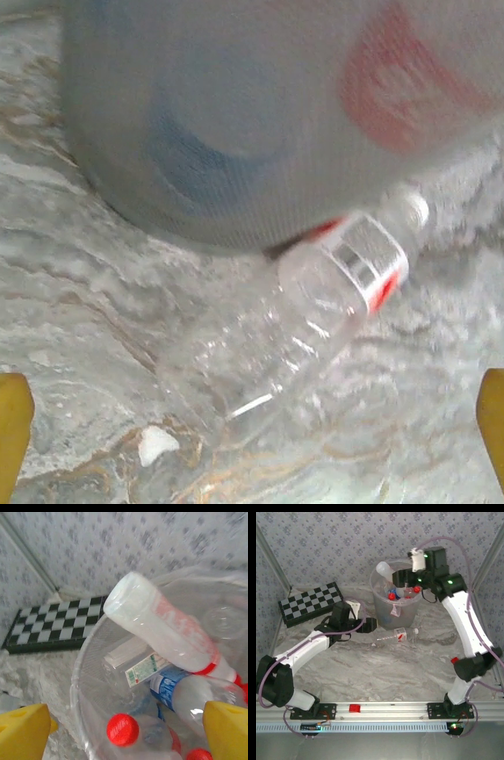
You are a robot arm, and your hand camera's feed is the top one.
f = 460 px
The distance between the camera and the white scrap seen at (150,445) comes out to 0.24 m.
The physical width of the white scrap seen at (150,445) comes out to 0.02 m.
